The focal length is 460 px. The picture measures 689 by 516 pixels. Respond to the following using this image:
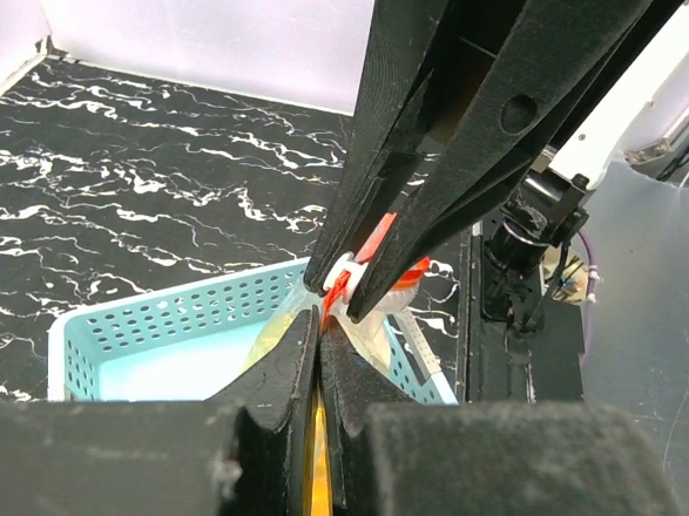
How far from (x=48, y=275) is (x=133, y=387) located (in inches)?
6.99

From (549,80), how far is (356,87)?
68.5cm

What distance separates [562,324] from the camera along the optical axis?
0.53 meters

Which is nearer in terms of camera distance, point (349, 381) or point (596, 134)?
point (349, 381)

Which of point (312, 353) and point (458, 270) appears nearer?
point (312, 353)

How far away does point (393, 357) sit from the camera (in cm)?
43.9

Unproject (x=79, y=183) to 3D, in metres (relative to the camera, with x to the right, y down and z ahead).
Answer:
(-0.342, -0.096, 0.576)

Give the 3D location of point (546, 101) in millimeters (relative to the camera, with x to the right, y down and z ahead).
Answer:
(47, -37, 110)

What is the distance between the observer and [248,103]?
0.72 meters

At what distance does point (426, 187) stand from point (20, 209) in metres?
0.59

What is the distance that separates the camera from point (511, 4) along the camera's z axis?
125 mm

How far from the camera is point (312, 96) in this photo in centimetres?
77.5

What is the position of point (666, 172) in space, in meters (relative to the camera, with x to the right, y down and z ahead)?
(0.488, -0.129, 0.715)

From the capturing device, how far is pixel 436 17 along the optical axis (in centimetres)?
11.5

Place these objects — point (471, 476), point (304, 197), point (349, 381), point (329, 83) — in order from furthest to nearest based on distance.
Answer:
1. point (329, 83)
2. point (304, 197)
3. point (349, 381)
4. point (471, 476)

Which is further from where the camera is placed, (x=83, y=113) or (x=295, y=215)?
(x=83, y=113)

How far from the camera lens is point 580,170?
0.44 metres

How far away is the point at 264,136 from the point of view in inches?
26.65

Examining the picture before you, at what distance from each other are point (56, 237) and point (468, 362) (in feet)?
1.60

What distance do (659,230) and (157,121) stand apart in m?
0.73

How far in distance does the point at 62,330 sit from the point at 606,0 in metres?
0.41

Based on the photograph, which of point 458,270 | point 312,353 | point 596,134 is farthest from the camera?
point 458,270

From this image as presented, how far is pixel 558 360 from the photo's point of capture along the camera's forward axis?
0.50 meters
